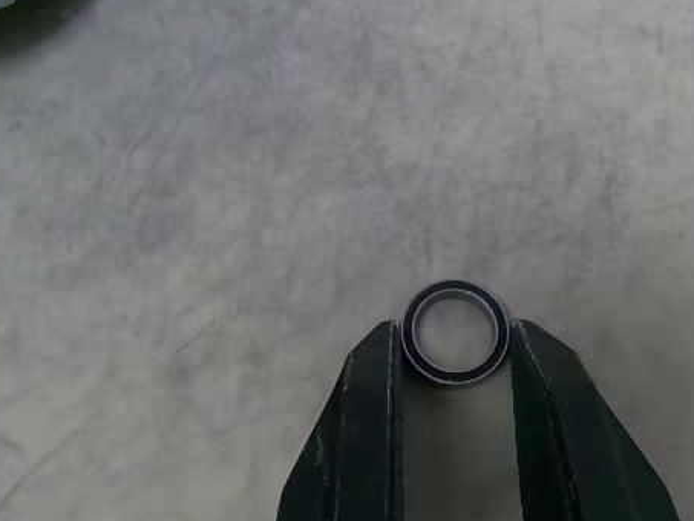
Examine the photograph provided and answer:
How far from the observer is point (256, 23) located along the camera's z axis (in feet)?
0.483

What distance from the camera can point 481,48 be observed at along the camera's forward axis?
0.466 ft

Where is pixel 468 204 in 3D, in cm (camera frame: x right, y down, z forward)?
(2.5, -1.1, 12.3)

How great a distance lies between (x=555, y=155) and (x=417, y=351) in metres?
0.054

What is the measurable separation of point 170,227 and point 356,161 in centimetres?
4.0

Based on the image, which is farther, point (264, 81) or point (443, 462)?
point (264, 81)

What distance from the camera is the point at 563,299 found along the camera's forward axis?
0.368 feet

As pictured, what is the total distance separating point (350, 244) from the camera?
0.393 ft

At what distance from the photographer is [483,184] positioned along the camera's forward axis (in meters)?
0.125

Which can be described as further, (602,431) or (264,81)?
(264,81)

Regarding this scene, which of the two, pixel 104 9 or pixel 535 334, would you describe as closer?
pixel 535 334

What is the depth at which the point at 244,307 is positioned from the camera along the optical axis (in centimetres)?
11.5

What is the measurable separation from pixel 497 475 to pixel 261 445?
0.129 ft

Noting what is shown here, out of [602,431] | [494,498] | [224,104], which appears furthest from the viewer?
[224,104]

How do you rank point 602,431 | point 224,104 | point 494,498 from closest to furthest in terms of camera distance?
point 602,431
point 494,498
point 224,104

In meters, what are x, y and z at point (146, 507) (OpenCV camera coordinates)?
(-0.032, 0.039, 0.098)

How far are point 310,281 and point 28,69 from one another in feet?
0.285

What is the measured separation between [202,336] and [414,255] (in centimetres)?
4.2

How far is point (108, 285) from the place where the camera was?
4.63 inches

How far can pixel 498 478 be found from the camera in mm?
97

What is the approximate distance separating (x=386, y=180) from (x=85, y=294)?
0.206ft

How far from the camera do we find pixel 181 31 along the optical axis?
147mm

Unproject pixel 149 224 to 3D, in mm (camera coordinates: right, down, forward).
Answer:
(-39, -7, 124)
